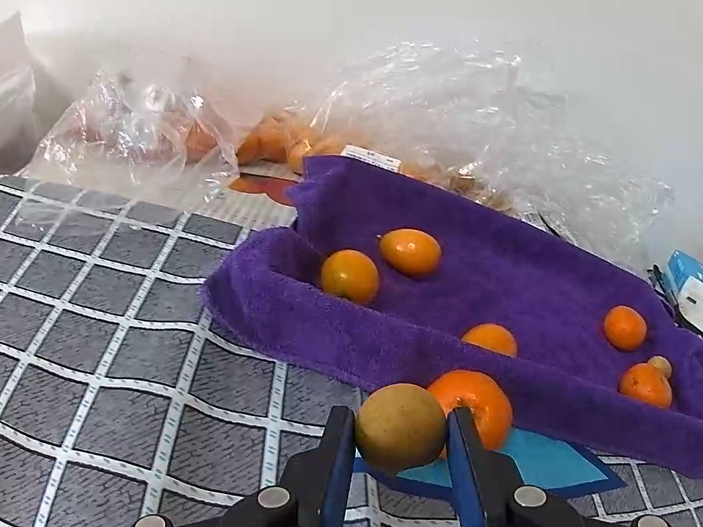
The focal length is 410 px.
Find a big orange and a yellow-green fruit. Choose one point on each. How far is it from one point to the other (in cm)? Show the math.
Big orange: pixel (467, 388), depth ~ 17.1 cm
Yellow-green fruit: pixel (400, 427), depth ~ 10.7 cm
Gap across the image ~ 2.9 cm
Depth gap = 17.1 - 10.7 = 6.4 cm
Distance = sqrt(gap across the image**2 + depth gap**2) = sqrt(2.9**2 + 6.4**2) = 7.0 cm
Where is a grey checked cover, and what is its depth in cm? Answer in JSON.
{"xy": [57, 391], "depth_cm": 12.9}
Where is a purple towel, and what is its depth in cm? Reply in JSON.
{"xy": [508, 273], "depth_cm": 34.3}
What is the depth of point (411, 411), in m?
0.110
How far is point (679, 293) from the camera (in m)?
0.452
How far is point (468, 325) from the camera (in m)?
0.261
